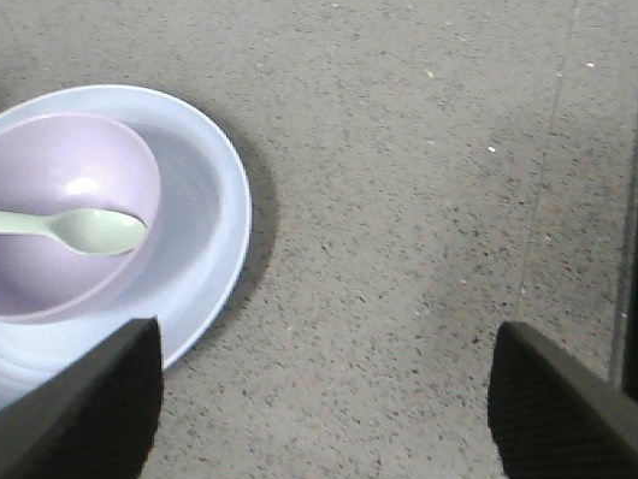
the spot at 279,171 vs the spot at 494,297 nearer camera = The spot at 494,297
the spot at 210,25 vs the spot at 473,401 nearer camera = The spot at 473,401
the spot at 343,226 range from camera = 38.2 cm
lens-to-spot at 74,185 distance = 39.6 cm
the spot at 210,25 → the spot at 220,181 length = 16.5 cm
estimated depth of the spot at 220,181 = 38.6 cm
